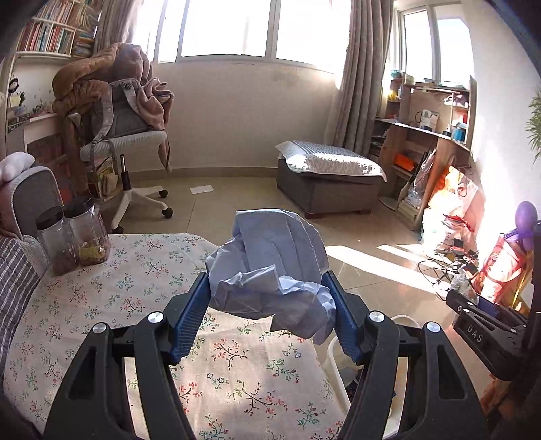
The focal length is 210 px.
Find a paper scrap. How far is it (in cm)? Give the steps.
Pixel: (201, 189)
Edge pixels: (190, 191), (213, 187)
Apparent span = √((213 − 190)² + (191 − 187)²) = 23 px
Actual span ≈ 17.2 cm
Distance = focal length × actual span ÷ apparent span = 210 × 17.2 ÷ 23 = 157.0 cm
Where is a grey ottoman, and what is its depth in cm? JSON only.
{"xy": [328, 182], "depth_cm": 112.1}
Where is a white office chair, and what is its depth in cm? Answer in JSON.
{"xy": [124, 146], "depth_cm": 74.2}
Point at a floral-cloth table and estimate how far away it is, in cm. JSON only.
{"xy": [136, 305], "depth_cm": 32.4}
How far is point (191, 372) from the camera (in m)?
0.236
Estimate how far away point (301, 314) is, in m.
0.088
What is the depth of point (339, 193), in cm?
117.3
